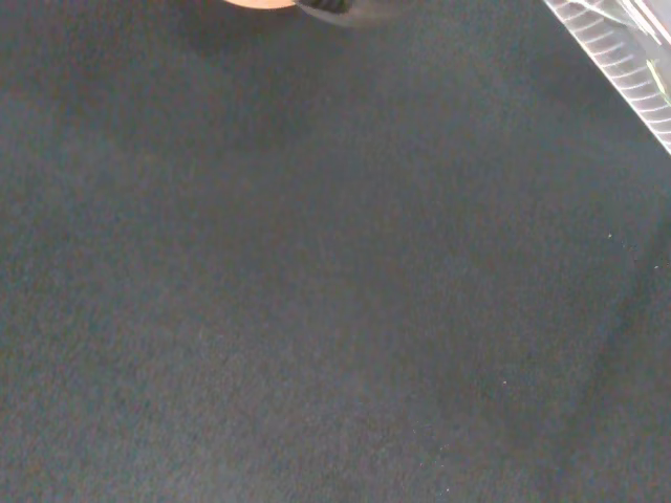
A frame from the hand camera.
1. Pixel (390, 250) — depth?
24.3 centimetres.
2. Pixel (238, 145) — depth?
25.0 centimetres.
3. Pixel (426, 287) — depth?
24.1 centimetres.
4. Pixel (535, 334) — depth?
23.7 centimetres.
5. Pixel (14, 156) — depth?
25.2 centimetres.
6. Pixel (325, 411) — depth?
23.6 centimetres.
